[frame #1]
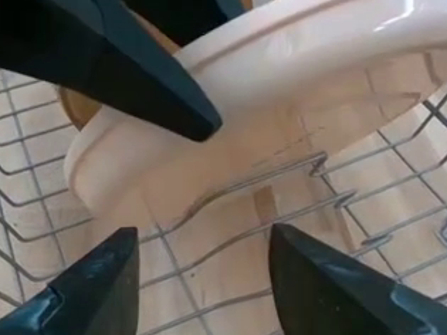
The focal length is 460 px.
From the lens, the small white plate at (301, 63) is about 0.127 meters away.
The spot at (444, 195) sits 0.349 meters from the camera.
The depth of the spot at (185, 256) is 0.299 meters.
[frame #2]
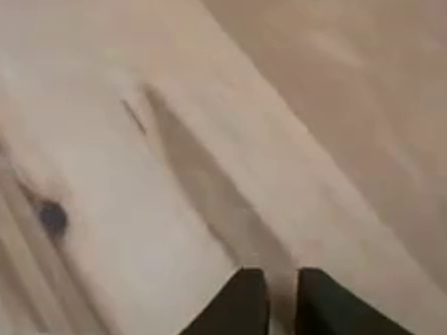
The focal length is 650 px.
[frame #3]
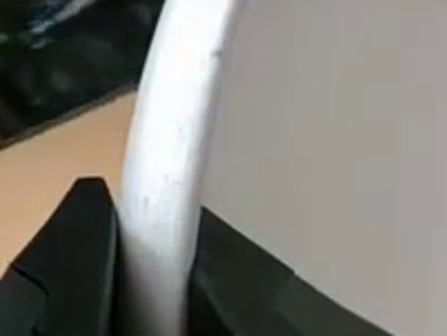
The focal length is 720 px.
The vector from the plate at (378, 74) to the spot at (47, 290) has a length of 0.127 meters.
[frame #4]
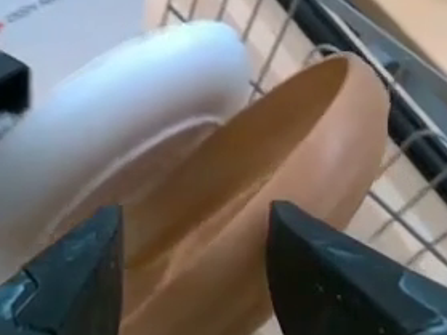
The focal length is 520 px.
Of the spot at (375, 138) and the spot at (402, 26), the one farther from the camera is the spot at (402, 26).
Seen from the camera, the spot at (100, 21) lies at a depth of 0.353 meters.
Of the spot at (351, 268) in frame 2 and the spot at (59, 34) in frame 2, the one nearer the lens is the spot at (351, 268) in frame 2.
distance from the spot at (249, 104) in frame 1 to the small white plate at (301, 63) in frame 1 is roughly 0.017 meters
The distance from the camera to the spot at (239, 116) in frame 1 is 0.133 meters.
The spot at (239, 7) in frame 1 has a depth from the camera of 0.141 meters.
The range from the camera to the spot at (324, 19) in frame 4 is 0.511 meters.
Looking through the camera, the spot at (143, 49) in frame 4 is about 0.223 meters away.
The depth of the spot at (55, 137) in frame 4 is 0.200 meters.
